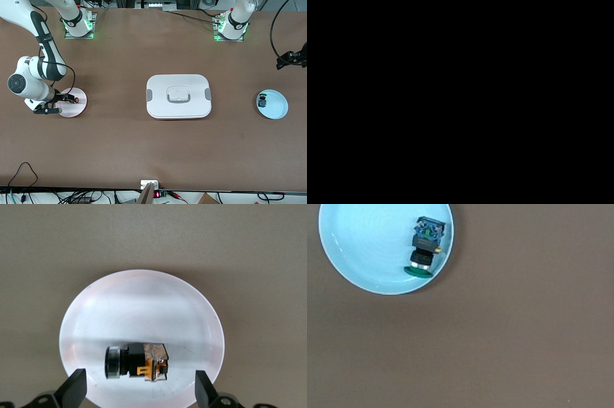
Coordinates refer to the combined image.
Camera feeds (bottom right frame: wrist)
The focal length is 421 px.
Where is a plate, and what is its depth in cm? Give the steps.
Pixel: (368, 215)
Endpoints: (318, 227), (454, 227)
Span in pixels = 454 - 318 = 136 px
Physical span ≈ 18.7 cm
Depth = focal length * physical span / span in pixels = 421 * 18.7 / 136 = 57.9 cm
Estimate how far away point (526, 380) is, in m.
0.61
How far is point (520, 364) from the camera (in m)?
0.61
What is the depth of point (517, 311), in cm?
59.5
